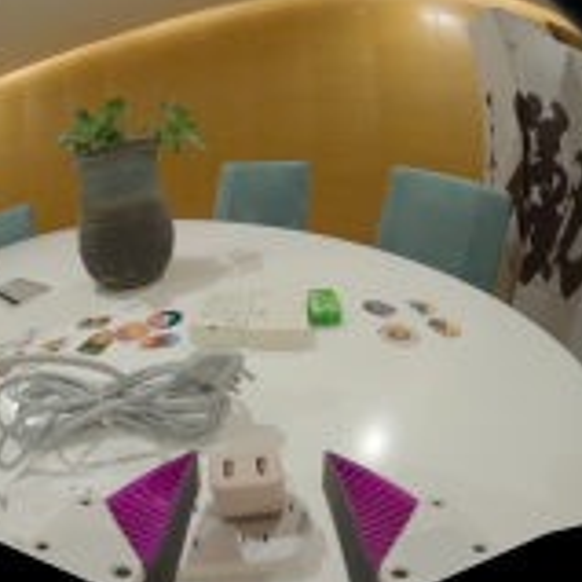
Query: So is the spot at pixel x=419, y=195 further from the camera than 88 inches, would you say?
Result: No.
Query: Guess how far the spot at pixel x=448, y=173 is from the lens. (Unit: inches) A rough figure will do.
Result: 78
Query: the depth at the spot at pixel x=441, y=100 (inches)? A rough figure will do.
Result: 70
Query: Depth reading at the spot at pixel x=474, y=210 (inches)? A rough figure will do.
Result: 35
